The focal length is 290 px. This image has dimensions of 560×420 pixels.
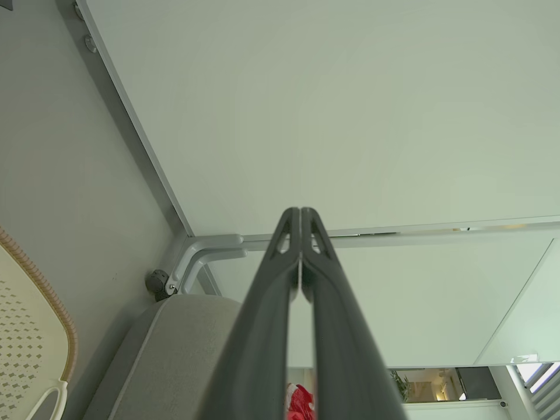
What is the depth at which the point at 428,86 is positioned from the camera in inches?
23.06

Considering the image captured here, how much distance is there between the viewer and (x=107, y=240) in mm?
682

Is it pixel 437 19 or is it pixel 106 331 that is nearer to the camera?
pixel 437 19

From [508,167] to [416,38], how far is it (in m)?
0.421

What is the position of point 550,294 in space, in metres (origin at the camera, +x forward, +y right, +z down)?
(1.000, 1.009, 0.317)

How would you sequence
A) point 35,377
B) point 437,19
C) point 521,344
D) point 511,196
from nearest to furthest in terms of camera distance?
point 35,377
point 437,19
point 511,196
point 521,344

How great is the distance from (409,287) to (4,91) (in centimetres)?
120.4

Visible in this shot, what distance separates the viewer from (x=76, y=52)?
61.1 cm

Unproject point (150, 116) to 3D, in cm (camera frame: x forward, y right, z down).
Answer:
(68.4, -30.7, -22.2)

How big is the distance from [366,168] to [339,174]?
0.070 meters

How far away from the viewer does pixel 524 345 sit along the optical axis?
1262 mm

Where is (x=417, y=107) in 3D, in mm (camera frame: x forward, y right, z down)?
(617, 307, -229)

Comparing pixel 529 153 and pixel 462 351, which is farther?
pixel 462 351

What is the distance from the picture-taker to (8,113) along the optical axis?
47.0 cm

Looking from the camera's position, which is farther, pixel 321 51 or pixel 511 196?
pixel 511 196

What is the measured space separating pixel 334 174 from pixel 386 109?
0.204 m

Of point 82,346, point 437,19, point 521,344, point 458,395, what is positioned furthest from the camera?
point 458,395

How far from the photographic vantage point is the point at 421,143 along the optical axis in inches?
26.57

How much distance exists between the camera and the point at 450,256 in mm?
919

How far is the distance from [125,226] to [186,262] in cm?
22.3

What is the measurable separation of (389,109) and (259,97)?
0.958 ft

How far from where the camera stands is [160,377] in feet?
1.819

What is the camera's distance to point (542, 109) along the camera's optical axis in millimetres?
587
